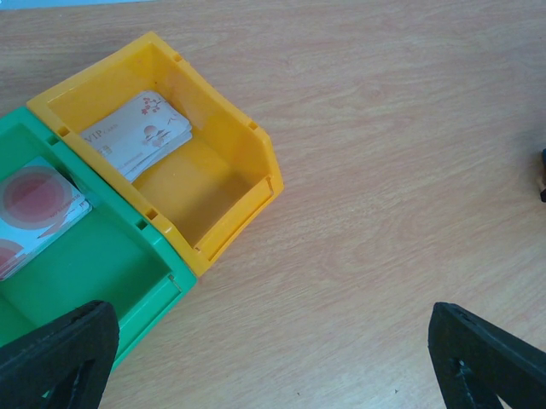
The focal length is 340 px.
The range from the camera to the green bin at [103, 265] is 291 mm.
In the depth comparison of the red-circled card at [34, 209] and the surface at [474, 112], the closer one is the red-circled card at [34, 209].
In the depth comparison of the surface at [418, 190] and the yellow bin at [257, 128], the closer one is the yellow bin at [257, 128].
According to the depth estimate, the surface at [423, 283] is 373 mm from the camera.
